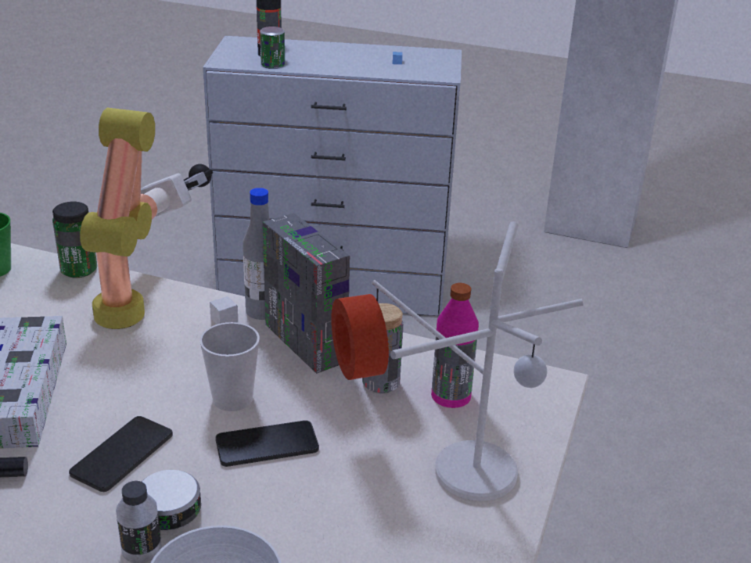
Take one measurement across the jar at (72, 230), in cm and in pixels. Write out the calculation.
Physical size ≈ 13.9 cm
Edge pixels: (68, 201), (80, 277)
Size in the image = √((80 - 68)² + (277 - 201)²) = 77 px
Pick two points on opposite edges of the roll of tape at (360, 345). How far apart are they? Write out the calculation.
Physical size ≈ 11.1 cm
Edge pixels: (353, 297), (366, 376)
Size in the image = √((366 - 353)² + (376 - 297)²) = 80 px
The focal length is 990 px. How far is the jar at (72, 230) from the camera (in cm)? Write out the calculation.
Depth = focal length × physical size / size in the image = 990 × 13.9 / 77 = 178.7 cm
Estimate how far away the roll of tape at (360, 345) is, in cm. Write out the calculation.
Depth = focal length × physical size / size in the image = 990 × 11.1 / 80 = 137.4 cm
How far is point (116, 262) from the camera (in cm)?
162.2
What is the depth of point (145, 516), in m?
1.202
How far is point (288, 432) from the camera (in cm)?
144.4
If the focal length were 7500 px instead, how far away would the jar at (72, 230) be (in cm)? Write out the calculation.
Depth = focal length × physical size / size in the image = 7500 × 13.9 / 77 = 1353.9 cm
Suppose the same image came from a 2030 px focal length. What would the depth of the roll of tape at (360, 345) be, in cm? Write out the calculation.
Depth = focal length × physical size / size in the image = 2030 × 11.1 / 80 = 281.7 cm
